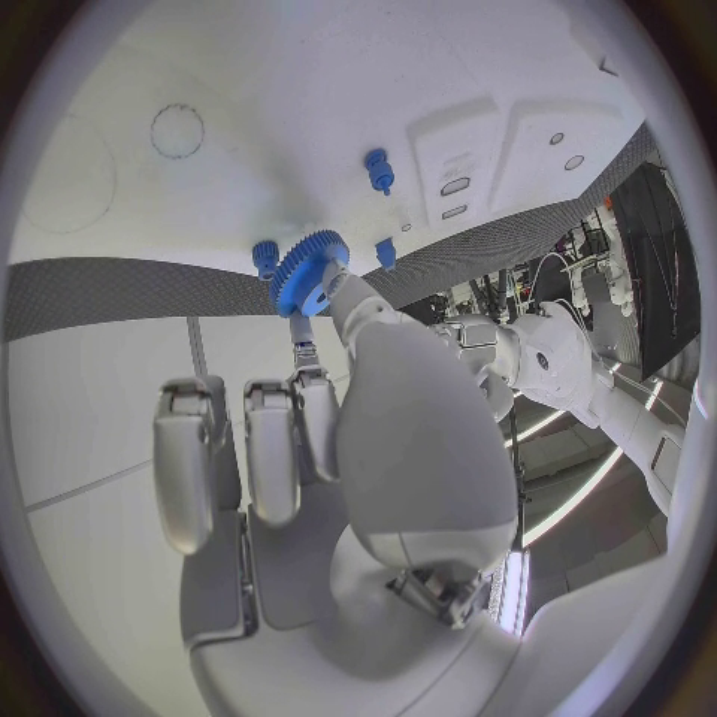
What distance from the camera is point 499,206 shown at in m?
0.16

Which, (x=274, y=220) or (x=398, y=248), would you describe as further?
(x=398, y=248)

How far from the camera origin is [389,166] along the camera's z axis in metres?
0.10

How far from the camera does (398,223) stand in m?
0.17

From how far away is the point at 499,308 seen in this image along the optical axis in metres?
0.59

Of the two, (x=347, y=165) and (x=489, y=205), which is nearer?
(x=347, y=165)

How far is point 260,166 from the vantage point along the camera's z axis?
0.08 m

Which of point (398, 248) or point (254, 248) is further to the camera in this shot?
point (398, 248)

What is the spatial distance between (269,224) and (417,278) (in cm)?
32.5

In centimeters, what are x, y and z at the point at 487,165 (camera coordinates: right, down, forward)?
(10.0, -11.4, 10.1)

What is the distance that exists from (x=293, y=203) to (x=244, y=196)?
0.110ft

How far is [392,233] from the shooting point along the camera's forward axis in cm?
19.1

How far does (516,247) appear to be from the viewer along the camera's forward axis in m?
0.31

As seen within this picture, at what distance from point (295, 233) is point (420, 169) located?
101 mm

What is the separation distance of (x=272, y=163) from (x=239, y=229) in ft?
0.17

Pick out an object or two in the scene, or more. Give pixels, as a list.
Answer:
- gear (306, 271)

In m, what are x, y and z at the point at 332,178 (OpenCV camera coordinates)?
(-0.012, -0.090, 0.106)

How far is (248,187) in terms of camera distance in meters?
0.09
